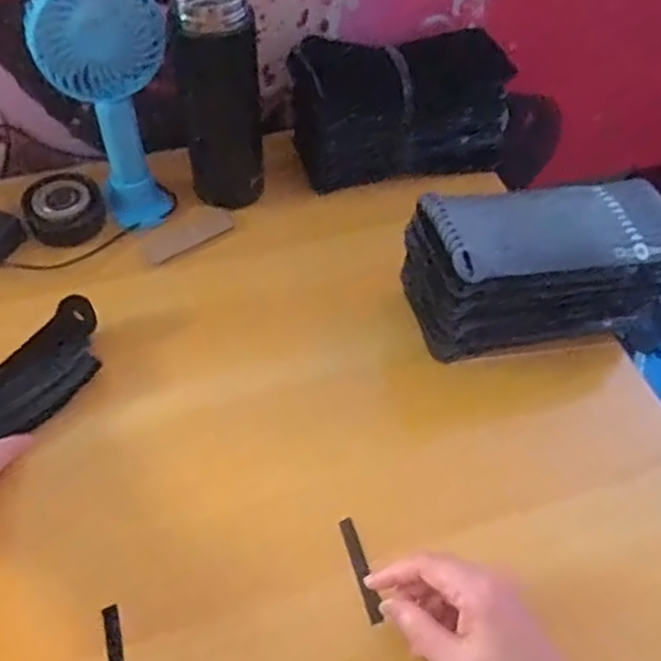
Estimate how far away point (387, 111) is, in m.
0.611
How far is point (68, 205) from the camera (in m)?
0.614
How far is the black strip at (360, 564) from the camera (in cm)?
46.5
